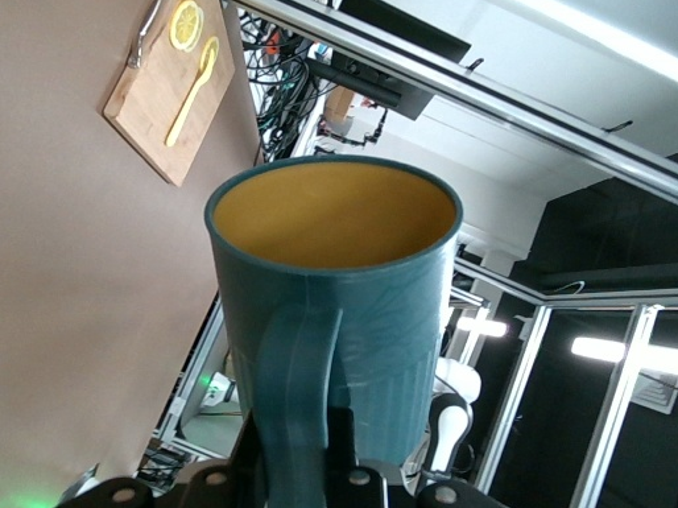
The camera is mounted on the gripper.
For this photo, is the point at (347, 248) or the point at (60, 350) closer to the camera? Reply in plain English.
The nearer one is the point at (347, 248).
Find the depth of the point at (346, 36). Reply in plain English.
Approximately 71.7cm.
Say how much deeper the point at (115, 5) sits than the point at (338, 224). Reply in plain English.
The point at (115, 5) is 29.9cm farther back.
